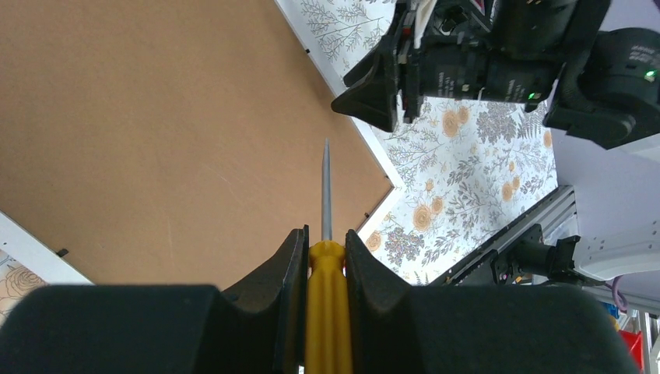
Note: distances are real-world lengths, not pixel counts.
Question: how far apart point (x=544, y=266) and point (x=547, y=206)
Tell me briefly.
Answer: Just about 203 millimetres.

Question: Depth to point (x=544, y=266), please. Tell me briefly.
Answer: Close to 640 millimetres.

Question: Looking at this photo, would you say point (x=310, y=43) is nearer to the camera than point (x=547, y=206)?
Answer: Yes

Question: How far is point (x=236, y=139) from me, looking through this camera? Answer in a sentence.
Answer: Its depth is about 342 millimetres.

